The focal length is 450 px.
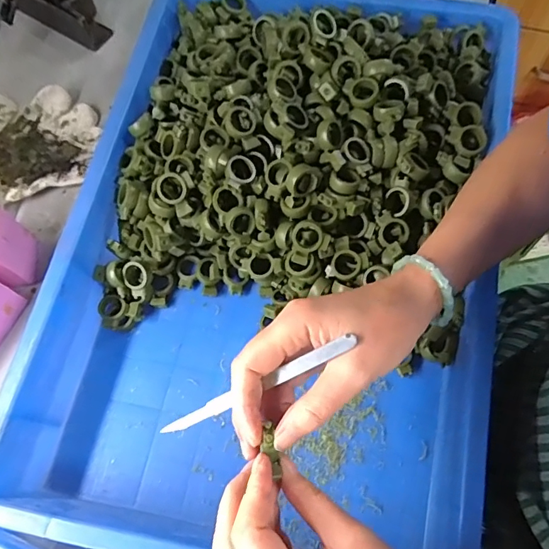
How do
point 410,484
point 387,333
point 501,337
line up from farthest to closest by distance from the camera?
point 501,337
point 410,484
point 387,333

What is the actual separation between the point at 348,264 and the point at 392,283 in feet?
0.446

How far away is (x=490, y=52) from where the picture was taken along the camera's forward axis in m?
0.506

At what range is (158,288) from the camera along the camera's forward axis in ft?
1.490

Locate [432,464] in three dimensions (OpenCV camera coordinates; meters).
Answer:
(0.138, 0.165, 0.367)

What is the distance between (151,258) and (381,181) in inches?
8.79

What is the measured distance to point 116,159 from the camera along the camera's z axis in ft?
1.526

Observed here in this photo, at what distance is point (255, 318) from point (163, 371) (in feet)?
0.330

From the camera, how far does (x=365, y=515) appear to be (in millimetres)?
357

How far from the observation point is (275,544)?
21.6 cm

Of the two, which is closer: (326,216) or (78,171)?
(326,216)

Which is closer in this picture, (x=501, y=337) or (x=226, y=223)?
(x=226, y=223)

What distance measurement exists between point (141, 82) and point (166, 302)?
0.223 m

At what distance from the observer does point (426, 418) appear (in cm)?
38.5

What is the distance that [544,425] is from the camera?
1.091ft

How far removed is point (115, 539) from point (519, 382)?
1.260 ft

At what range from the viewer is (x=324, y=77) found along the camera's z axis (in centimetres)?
44.9

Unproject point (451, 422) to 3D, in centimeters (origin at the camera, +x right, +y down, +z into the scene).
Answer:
(15.0, 12.5, 36.1)

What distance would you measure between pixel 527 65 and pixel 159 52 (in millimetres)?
717

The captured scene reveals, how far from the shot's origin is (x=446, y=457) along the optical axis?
1.146 ft

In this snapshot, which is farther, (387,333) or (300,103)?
(300,103)

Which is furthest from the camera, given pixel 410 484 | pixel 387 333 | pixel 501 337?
pixel 501 337

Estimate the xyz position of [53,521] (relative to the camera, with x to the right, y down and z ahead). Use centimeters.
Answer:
(-15.8, 17.8, 31.3)
